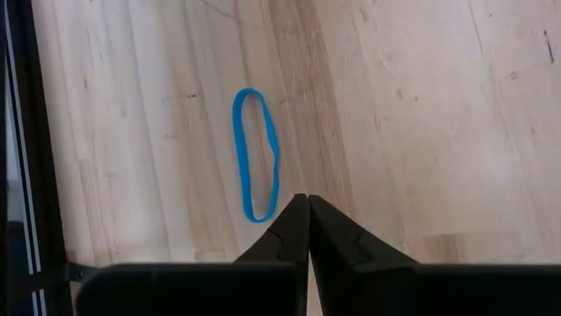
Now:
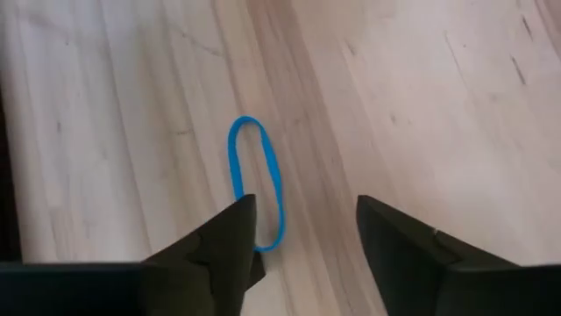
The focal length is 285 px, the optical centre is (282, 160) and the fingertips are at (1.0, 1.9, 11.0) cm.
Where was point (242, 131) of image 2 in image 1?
[247, 100]
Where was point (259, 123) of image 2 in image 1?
[261, 97]
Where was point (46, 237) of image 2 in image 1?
[76, 184]
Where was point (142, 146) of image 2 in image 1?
[157, 107]
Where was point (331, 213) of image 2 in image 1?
[327, 186]
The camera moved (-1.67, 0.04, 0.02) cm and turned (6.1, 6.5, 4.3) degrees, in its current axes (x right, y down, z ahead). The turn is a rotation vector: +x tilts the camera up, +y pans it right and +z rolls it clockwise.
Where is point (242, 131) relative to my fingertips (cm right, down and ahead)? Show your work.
Match in image 1: (247, 100)
Lens distortion: small
Corrected for the turn = (247, 100) rotated by (-6.1, -6.5, -4.3) degrees = (211, 134)
Shift in x = 211 - 242 = -31 px
Pixels from centre = 211 - 282 = -71 px
Depth = (focal length * move right - pixels from centre * move ahead) / shift = (285 * (-1.67) - (-71) * 0.02) / (-31) = (-475.95 - (-1.42)) / (-31) = -474.53 / (-31) = 15.3 cm
Right of the camera = (x - centre x) * depth / focal length = (242 - 282) * 15.3 / 285 = -2.1 cm
Down from the camera = (y - centre y) * depth / focal length = (131 - 160) * 15.3 / 285 = -1.6 cm
From the fingertips = (right, down, depth) - fingertips = (-2.1, -1.6, 15.3) - (1.0, 1.9, 11.0) = (-3.1, -3.5, 4.3) cm
Is that point where the fingertips would close? no
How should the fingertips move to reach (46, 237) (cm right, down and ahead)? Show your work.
Match in image 1: (76, 184)
Lens distortion: small
Corrected for the turn = (76, 184) rotated by (-6.1, -6.5, -4.3) degrees = (21, 237)
Shift in x = 21 - 46 = -25 px
Pixels from centre = 21 - 282 = -261 px
Depth = (focal length * move right - pixels from centre * move ahead) / shift = (285 * (-1.67) - (-261) * 0.02) / (-25) = (-475.95 - (-5.22)) / (-25) = -470.73 / (-25) = 18.8 cm
Right of the camera ≈ -15.9 cm
Down from the camera ≈ 5.1 cm
From the fingertips = (right, down, depth) - fingertips = (-15.9, 5.1, 18.8) - (1.0, 1.9, 11.0) = (-16.9, 3.2, 7.8) cm
Is that point where the fingertips would close? no
